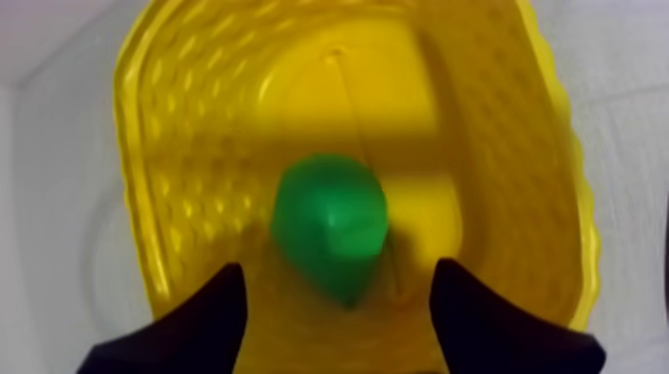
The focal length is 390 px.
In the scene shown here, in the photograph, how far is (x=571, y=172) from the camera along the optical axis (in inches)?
4.77

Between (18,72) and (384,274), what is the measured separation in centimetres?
51.0

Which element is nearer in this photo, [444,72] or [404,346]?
[404,346]

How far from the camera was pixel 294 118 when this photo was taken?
0.267m

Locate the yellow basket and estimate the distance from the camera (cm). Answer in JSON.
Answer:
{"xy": [150, 199], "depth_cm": 18.2}

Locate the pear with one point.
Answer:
(331, 237)

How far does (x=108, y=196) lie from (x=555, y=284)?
0.359m

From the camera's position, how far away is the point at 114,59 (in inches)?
12.67

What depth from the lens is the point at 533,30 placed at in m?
0.126

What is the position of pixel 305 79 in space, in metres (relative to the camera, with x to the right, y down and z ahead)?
(-0.020, -0.078, 0.263)

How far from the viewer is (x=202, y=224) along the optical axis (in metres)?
0.213

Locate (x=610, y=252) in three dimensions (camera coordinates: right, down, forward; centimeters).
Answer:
(18.5, 4.1, 20.6)

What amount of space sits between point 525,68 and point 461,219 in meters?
0.120

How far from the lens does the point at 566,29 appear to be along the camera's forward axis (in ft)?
0.709

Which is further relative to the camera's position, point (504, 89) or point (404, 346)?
point (404, 346)

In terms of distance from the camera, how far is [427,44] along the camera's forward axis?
238mm

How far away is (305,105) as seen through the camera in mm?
265

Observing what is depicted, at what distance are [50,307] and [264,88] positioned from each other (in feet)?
1.226

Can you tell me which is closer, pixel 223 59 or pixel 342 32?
pixel 223 59
